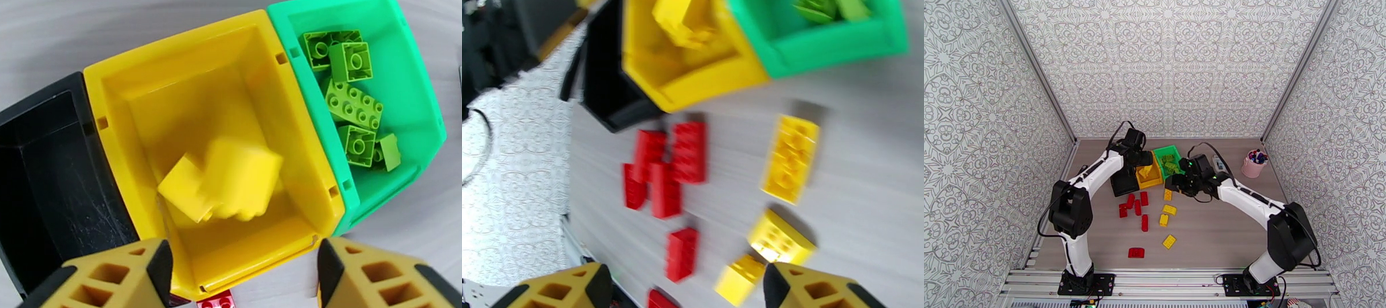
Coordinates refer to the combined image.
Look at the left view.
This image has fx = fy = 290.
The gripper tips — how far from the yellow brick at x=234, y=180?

about 4.0 inches

